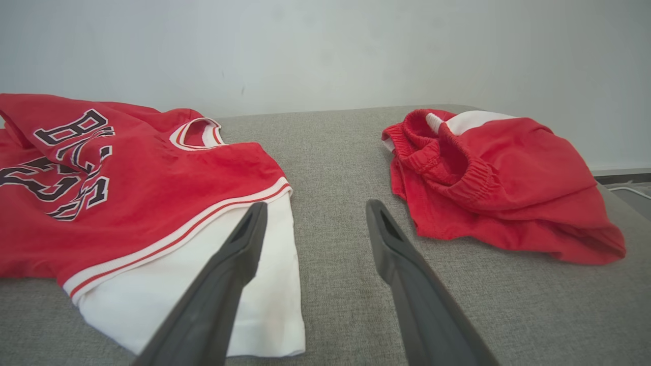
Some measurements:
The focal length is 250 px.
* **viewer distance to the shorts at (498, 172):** 17.6 cm.
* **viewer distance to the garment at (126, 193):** 19.3 cm.
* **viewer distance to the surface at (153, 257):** 16.3 cm.
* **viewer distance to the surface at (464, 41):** 47.4 cm.
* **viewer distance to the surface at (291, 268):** 16.2 cm.
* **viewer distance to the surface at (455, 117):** 23.6 cm.
